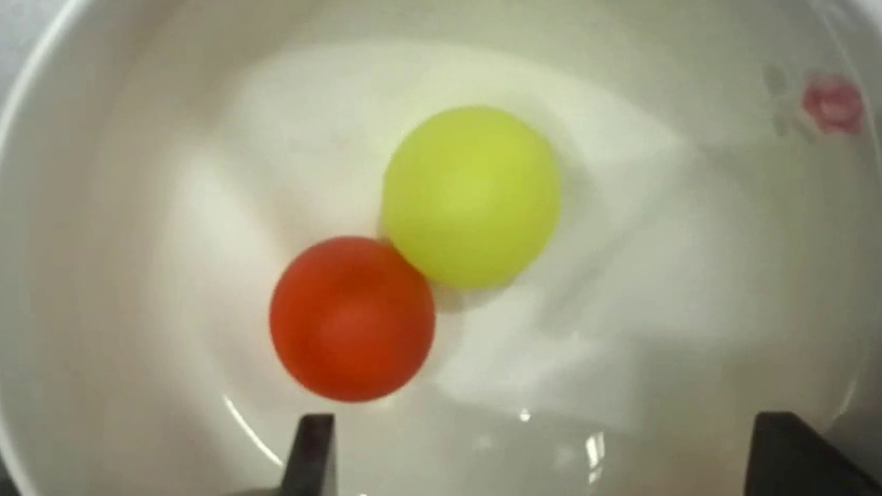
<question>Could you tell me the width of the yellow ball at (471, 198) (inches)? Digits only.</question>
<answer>1.6</answer>
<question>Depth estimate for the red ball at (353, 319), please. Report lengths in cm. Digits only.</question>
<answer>17.3</answer>
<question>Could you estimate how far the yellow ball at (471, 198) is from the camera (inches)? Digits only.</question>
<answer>6.7</answer>
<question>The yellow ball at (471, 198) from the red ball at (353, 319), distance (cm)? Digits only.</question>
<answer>3.8</answer>
